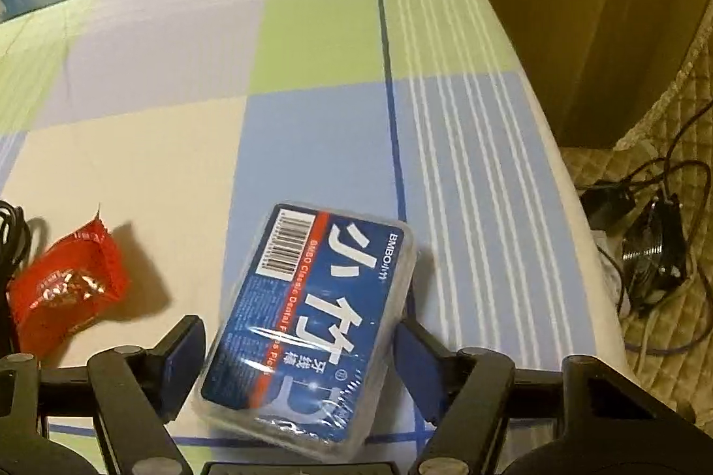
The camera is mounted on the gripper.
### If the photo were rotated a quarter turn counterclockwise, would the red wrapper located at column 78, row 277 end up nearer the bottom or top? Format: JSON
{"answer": "bottom"}

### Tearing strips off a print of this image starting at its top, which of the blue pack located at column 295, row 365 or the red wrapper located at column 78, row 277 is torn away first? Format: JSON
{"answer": "the red wrapper"}

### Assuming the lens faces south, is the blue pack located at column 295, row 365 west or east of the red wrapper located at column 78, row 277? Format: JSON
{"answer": "west"}

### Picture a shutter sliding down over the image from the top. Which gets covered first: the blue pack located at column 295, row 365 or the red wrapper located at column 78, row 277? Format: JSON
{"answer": "the red wrapper"}

